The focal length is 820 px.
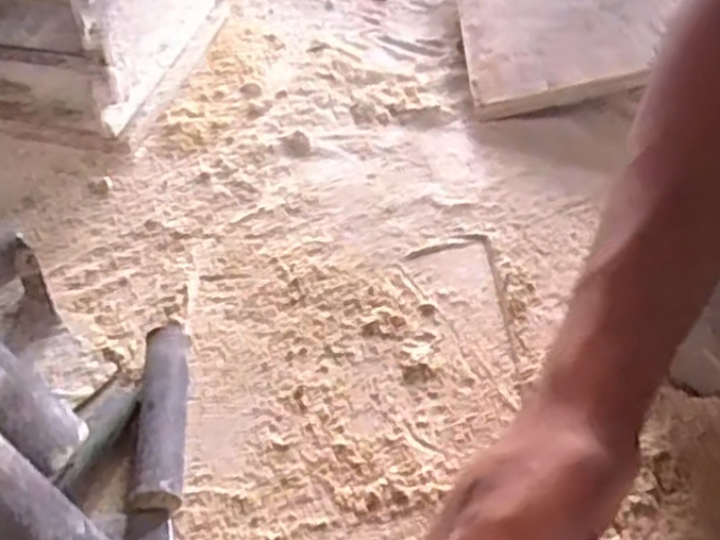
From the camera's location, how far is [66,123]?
613 millimetres

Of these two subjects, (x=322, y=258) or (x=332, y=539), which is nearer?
(x=332, y=539)

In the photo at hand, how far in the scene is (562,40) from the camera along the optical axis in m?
0.694

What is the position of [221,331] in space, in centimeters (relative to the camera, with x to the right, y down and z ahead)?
(-8.5, 3.7, 49.9)

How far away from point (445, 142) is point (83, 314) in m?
0.314

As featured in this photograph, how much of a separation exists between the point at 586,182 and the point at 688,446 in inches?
8.82

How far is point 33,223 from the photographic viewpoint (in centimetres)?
56.0

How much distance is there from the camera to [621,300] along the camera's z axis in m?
0.339

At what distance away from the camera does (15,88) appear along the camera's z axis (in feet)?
1.990

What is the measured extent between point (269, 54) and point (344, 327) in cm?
34.0

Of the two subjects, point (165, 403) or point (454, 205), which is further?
point (454, 205)

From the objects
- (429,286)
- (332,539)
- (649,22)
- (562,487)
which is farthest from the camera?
(649,22)

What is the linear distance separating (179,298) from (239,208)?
99 millimetres

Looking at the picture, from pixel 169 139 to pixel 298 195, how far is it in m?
0.119

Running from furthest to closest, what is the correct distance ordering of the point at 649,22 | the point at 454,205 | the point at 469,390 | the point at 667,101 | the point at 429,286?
the point at 649,22 > the point at 454,205 > the point at 429,286 > the point at 469,390 > the point at 667,101

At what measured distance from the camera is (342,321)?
510 mm

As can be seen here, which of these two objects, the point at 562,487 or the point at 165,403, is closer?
the point at 562,487

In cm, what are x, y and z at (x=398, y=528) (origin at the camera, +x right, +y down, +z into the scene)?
(1.9, 13.0, 41.2)

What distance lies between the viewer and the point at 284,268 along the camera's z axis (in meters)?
0.542

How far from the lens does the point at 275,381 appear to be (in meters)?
0.474

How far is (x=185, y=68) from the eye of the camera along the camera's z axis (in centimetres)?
70.8

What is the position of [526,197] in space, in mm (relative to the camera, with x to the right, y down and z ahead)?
(123, -54, 610)

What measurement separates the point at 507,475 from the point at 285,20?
598mm
